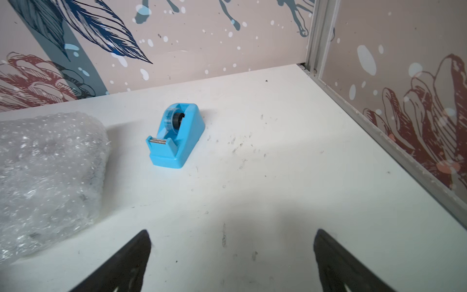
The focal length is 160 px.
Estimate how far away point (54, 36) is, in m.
0.374
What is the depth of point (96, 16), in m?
0.362
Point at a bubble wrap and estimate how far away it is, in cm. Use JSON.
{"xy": [54, 148], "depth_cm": 21.1}
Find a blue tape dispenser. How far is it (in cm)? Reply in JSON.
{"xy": [182, 124], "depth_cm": 24.7}
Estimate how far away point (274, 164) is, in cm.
22.7
